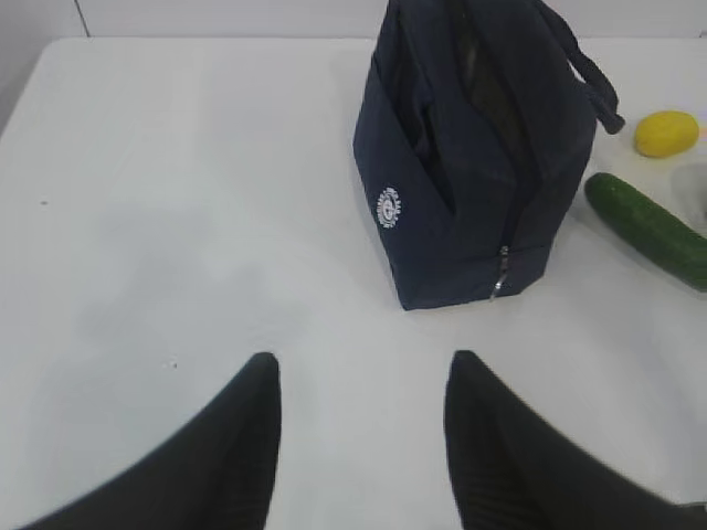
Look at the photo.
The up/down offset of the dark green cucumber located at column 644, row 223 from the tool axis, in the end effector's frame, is 7 centimeters down.
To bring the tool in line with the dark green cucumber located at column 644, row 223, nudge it right.
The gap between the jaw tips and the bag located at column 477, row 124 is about 25 centimeters.
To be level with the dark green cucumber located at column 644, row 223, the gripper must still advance 33 centimeters.
